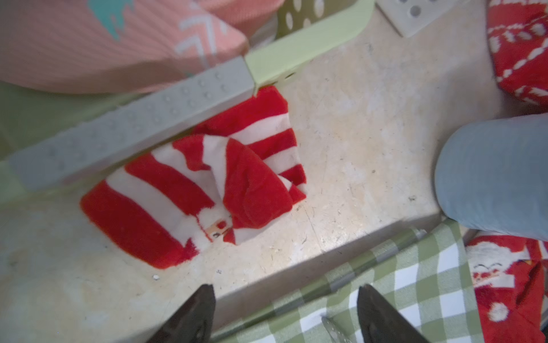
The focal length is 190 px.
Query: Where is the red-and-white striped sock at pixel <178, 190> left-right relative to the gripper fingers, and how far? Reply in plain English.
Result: 0.066m to the left, approximately.
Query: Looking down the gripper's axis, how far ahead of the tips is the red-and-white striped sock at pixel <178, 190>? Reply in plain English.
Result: 0.046m.
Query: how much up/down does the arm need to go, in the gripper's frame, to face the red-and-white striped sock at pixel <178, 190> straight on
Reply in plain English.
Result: Roughly 0.028m up.
